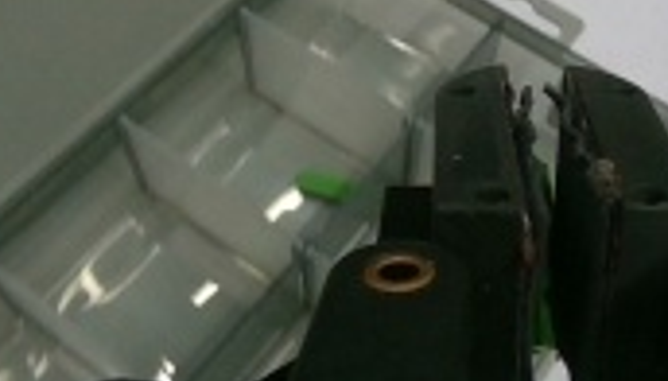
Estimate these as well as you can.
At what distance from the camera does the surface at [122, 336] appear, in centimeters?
25.2 cm
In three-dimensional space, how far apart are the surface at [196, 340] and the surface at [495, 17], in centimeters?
13.0 cm
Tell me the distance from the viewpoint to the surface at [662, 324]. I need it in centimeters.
7.8 cm
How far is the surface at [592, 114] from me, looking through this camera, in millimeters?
93 mm
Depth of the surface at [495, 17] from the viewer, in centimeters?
25.5 cm
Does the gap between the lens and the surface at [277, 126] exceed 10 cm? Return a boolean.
True
